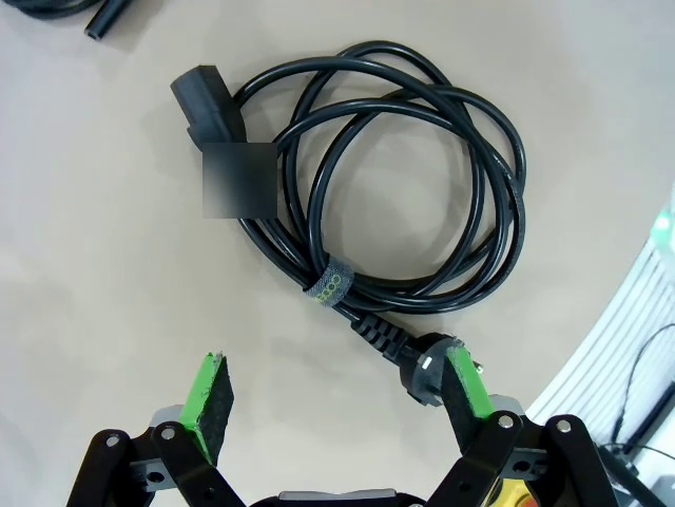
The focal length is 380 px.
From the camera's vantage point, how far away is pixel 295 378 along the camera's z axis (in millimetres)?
193

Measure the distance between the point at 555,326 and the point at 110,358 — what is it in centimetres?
26.4

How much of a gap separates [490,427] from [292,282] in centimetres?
11.2

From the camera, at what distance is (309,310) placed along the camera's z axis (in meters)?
0.184

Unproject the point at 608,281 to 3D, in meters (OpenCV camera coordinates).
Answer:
(0.189, 0.013, 0.218)

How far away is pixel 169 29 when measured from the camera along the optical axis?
0.453 ft

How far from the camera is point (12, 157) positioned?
0.136 m

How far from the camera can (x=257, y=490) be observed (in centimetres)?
21.1

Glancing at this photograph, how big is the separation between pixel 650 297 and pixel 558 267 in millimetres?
412

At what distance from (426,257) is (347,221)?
0.045m

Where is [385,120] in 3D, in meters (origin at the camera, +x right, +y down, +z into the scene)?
(0.023, -0.065, 0.166)

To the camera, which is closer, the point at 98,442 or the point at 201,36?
the point at 98,442

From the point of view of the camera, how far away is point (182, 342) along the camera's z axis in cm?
17.7

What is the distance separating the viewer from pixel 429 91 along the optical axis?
5.52 inches

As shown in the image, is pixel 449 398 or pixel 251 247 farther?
pixel 251 247

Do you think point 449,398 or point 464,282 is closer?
point 449,398

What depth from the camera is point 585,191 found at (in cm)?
19.6
